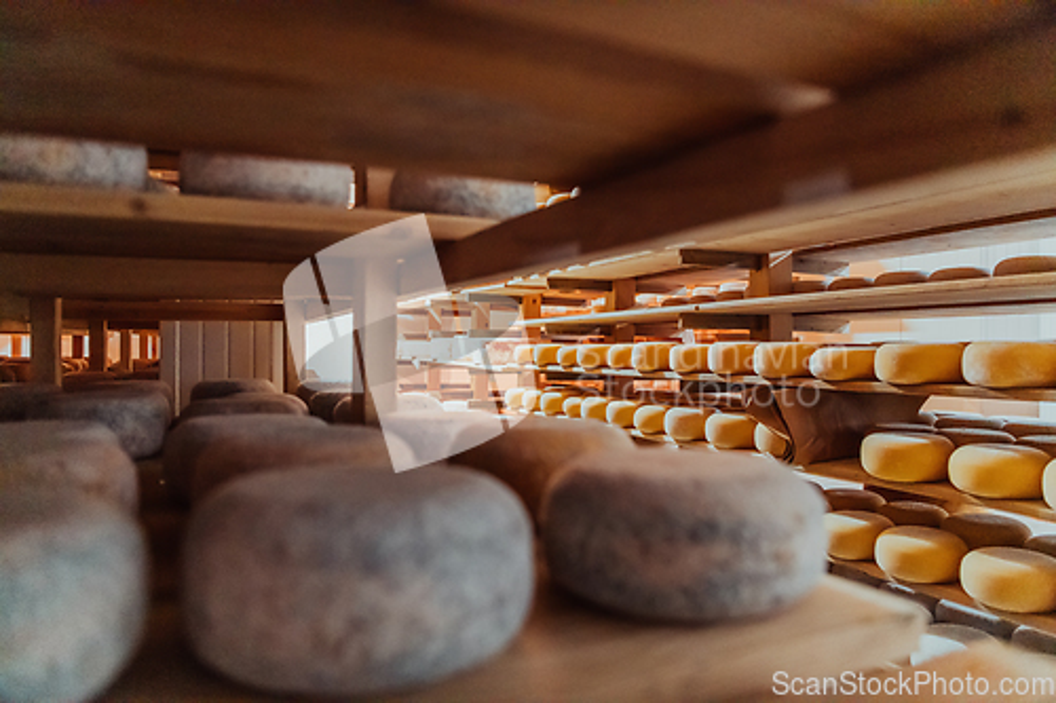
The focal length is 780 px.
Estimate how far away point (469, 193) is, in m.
1.060
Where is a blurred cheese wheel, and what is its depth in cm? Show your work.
Location: (997, 471)
Edges: (951, 467), (1042, 471)
Apparent size = √((1042 − 951)² + (471 − 467)²) = 91 px
Actual size ≈ 21.7 cm
Distance = focal length × actual size / apparent size = 780 × 21.7 / 91 = 186.0 cm
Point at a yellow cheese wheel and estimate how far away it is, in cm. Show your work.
Location: (919, 554)
Edges: (877, 549), (962, 558)
Apparent size = √((962 − 877)² + (558 − 549)²) = 85 px
Actual size ≈ 21.7 cm
Distance = focal length × actual size / apparent size = 780 × 21.7 / 85 = 199.1 cm
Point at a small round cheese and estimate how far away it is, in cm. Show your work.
Location: (907, 457)
Edges: (862, 454), (949, 457)
Apparent size = √((949 − 862)² + (457 − 454)²) = 87 px
Actual size ≈ 22.8 cm
Distance = focal length × actual size / apparent size = 780 × 22.8 / 87 = 204.4 cm
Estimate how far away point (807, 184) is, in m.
0.814
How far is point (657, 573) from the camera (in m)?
0.750
